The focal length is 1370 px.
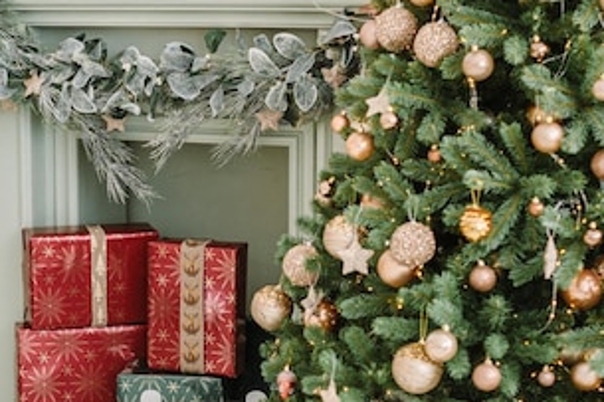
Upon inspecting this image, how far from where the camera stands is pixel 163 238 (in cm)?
360

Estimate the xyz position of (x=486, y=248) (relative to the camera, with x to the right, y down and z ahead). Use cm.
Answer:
(30, 8, 227)

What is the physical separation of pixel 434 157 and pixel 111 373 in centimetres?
131

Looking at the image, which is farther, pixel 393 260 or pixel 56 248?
pixel 56 248

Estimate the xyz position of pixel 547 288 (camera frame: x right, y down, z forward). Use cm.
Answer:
(42, 15, 237)

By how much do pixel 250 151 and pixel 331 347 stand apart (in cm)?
113

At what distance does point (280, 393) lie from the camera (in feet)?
8.33

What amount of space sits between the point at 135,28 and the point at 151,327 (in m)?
0.73

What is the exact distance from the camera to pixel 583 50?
2.25 meters

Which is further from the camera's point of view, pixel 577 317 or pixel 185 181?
pixel 185 181

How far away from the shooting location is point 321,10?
9.99 ft

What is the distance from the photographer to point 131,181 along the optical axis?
3.40 m

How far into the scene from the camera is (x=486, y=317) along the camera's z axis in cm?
229

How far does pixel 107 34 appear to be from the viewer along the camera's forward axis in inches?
132

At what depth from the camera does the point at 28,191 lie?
338 centimetres

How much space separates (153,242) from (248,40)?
21.2 inches

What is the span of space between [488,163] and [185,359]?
4.02 feet

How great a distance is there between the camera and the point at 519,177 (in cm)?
228

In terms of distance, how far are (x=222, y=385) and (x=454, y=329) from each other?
44.4 inches

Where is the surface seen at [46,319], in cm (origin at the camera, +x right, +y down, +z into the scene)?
(-62, 29, 330)

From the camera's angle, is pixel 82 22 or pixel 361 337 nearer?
pixel 361 337
